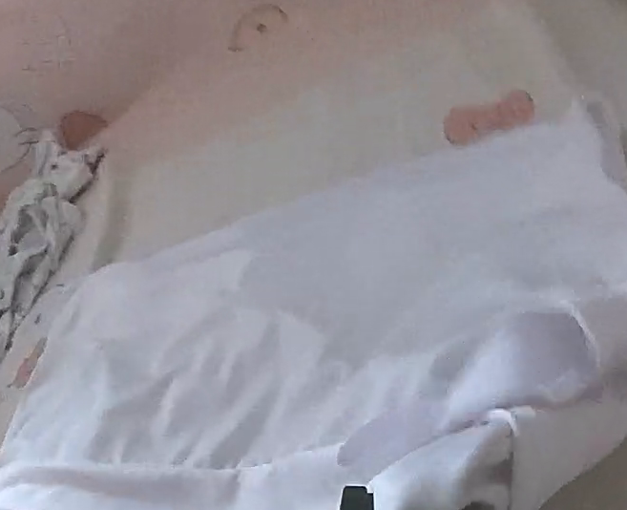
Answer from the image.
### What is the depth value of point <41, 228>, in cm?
61.9 cm

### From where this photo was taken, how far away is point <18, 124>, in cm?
75.1 cm

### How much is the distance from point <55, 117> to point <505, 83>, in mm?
614 mm

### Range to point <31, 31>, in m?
0.662 m

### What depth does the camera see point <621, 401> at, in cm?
15.1 cm

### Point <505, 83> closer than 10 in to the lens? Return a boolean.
false

